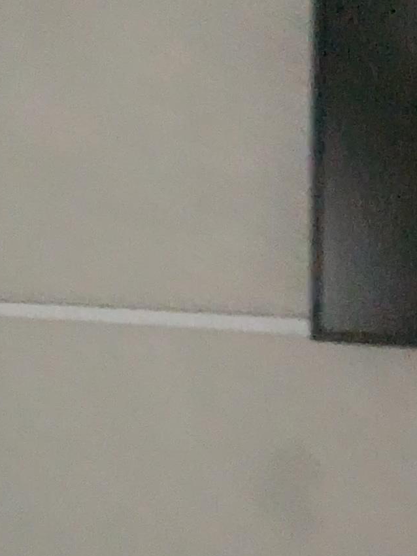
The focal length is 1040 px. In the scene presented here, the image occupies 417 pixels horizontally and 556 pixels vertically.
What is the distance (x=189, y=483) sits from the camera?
2.19 metres

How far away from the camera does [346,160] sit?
6.12 ft

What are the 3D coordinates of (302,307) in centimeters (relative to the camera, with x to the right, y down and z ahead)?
(18, 6, 202)

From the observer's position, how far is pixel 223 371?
2.13m

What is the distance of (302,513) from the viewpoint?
207 cm

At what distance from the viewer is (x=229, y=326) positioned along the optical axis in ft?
6.92

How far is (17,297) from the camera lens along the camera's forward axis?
2.38 m

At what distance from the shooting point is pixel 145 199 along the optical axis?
7.19 ft

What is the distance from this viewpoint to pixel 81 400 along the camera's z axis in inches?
91.1

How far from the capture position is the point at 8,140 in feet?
7.74
